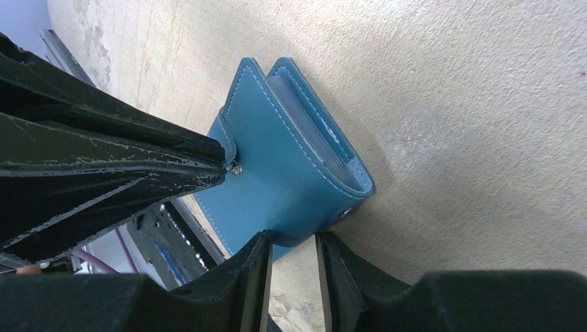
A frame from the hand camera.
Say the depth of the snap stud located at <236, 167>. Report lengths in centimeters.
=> It's 15.5 centimeters away.
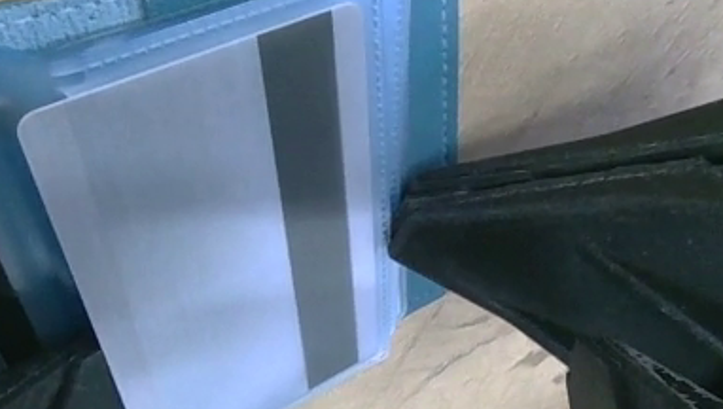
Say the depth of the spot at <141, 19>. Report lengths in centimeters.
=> It's 11.9 centimeters away.
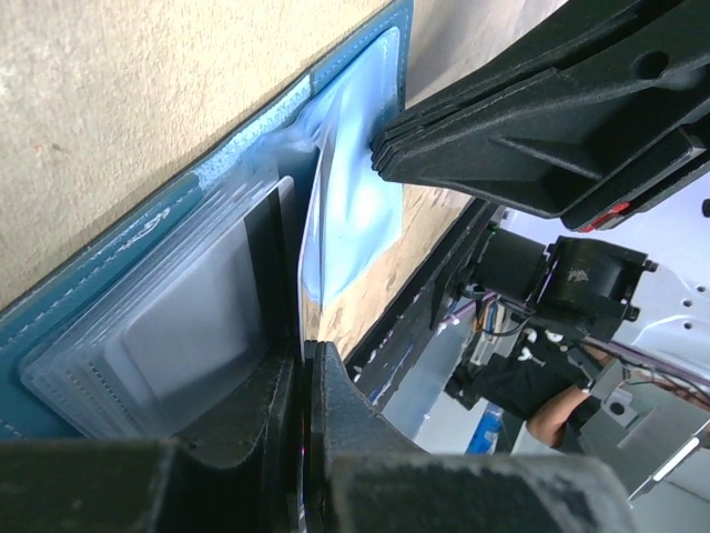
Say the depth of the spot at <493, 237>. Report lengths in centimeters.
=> It's 47.6 centimeters away.
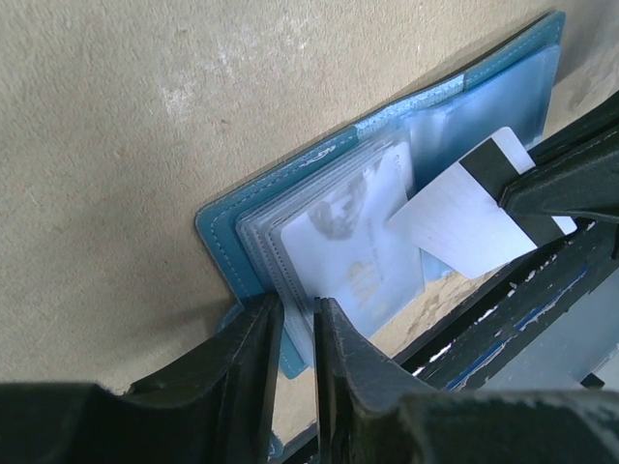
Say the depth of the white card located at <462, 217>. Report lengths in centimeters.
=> It's 16.4 centimeters away.
